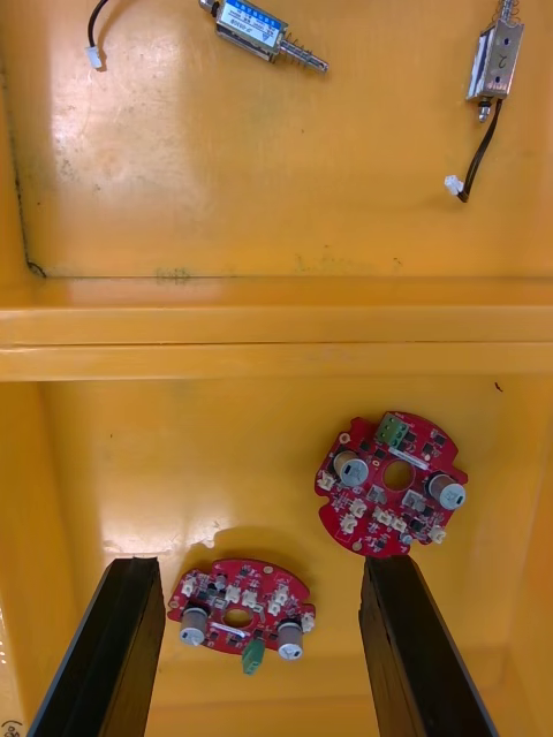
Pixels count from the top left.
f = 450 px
Can you tell if the spot at <120, 21> is closer to the camera than the spot at <489, 228>? True or false?
True
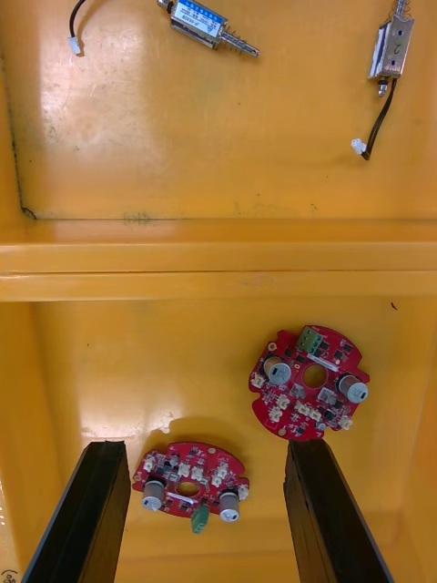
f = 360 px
Can you tell if the spot at <51, 23> is closer to the camera than the spot at <223, 476>? True or false?
True
